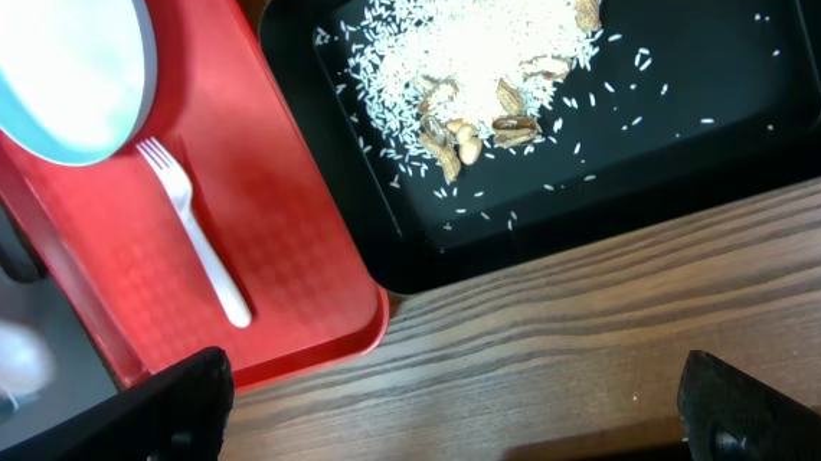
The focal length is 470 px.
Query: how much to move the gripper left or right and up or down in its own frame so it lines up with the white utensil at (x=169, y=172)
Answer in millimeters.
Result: left: 215, down: 53
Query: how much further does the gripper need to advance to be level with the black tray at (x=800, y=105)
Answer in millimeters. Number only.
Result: 161
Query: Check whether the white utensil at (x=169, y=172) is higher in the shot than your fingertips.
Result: yes
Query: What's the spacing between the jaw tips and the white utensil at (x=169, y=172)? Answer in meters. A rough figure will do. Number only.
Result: 0.33
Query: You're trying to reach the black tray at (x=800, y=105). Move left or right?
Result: right
